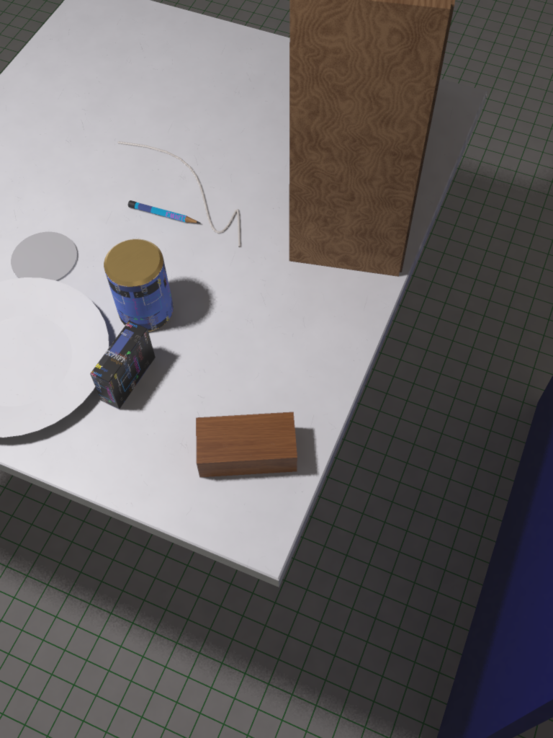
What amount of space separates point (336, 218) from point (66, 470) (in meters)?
0.46

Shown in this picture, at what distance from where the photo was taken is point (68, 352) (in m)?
1.07

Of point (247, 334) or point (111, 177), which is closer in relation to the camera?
point (247, 334)

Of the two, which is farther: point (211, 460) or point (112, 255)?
point (112, 255)

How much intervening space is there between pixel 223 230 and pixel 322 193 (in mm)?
205

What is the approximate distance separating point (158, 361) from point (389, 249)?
0.34 metres

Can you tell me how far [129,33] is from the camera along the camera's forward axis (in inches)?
55.20

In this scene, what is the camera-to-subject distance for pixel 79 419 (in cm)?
103.0

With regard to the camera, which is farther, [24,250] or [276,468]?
[24,250]

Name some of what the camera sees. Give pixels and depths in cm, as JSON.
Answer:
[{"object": "block", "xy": [245, 445], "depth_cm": 96.5}]

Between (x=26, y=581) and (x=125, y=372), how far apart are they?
3.206ft

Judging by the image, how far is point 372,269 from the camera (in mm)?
1133

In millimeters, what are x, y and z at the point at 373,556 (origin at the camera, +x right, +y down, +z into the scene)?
(213, 413, 1812)

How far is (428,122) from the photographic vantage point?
90.6 centimetres

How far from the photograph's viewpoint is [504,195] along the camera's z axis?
2336 millimetres

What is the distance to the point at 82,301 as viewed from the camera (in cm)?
109.8

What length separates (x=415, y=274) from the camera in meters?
2.20

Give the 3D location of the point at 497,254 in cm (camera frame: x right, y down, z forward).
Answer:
(59.8, -31.1, 223.1)
